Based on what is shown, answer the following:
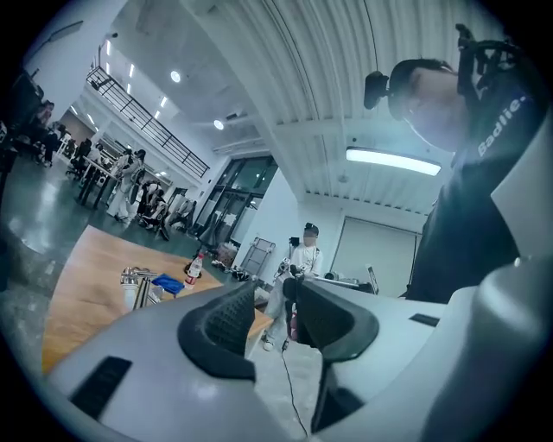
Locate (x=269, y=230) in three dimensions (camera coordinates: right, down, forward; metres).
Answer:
(-0.206, 0.302, 3.495)

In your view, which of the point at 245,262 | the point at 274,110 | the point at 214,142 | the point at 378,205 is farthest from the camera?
the point at 214,142

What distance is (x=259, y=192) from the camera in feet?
15.09

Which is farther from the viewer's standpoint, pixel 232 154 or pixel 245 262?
pixel 232 154

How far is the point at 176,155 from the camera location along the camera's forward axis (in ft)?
15.21

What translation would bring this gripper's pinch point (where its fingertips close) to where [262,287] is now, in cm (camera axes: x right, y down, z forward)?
(-35.6, 158.5, 279.8)

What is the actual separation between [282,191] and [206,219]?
3531mm

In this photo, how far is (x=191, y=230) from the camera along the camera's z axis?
492.7 cm

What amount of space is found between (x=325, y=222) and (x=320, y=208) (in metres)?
0.38

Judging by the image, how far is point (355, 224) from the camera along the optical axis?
2.82m

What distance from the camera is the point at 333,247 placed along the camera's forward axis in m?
2.75

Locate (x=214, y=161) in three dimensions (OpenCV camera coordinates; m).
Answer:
(-3.367, -3.154, 6.361)

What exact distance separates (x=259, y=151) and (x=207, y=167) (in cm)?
304.3

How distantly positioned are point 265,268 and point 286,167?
7.775 ft

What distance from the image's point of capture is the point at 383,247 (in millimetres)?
2397

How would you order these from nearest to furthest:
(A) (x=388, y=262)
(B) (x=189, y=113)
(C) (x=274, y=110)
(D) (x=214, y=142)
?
(C) (x=274, y=110) < (A) (x=388, y=262) < (B) (x=189, y=113) < (D) (x=214, y=142)

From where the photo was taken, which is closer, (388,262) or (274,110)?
(274,110)

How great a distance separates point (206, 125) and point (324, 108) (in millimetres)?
6035

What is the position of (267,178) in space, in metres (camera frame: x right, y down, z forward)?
(-0.356, -1.550, 4.824)

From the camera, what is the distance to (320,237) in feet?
9.63

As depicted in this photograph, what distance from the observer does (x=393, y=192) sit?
2008 millimetres

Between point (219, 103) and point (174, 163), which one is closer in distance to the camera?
point (219, 103)

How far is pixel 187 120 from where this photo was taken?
440.2 cm

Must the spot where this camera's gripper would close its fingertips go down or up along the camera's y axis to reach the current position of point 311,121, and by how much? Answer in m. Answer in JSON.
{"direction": "up", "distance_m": 1.392}

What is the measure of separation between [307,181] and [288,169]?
2.316ft

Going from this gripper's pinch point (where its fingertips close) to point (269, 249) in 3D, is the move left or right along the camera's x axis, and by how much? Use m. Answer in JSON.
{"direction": "left", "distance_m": 0.200}

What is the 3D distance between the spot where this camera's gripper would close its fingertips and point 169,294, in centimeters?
74.3
